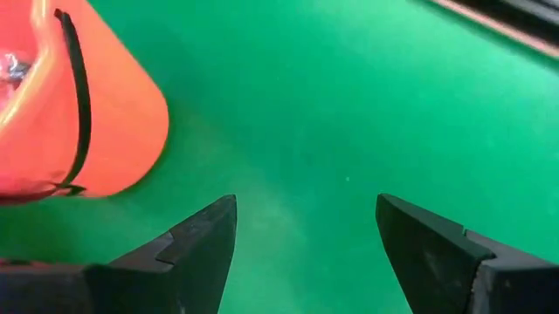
What is the depth value of pixel <451, 184>? Use a full sentence.
Measured from the camera, pixel <451, 184> is 8 inches away.
What is the depth value of pixel <435, 78>? Use a full sentence.
Measured from the camera, pixel <435, 78> is 9 inches away.
What is the depth value of pixel <18, 153>? Use a full sentence.
Measured from the camera, pixel <18, 153> is 5 inches away.
What is the depth value of pixel <161, 181>? Use a full sentence.
Measured from the camera, pixel <161, 181> is 10 inches away.
